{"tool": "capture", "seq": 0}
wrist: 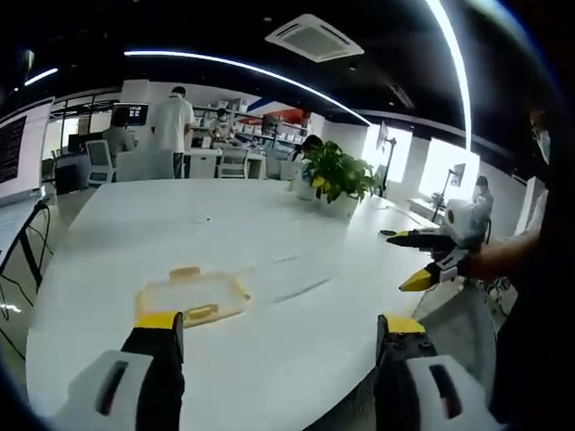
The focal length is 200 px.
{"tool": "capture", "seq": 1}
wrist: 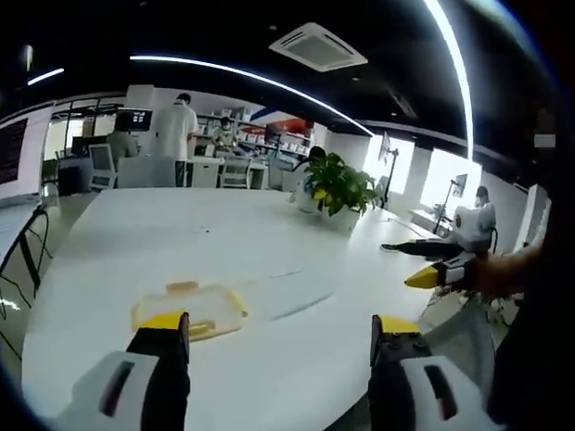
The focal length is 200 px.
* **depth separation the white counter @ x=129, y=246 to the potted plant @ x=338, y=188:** 0.435 m
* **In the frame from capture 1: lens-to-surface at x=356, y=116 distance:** 5.585 m
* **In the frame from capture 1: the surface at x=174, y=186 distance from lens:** 1.284 m
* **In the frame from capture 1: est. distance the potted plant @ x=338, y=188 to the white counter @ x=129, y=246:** 0.800 m
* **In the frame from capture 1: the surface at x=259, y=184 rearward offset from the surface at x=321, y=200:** 2.554 m
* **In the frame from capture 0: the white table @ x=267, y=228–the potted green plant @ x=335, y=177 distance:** 0.396 m
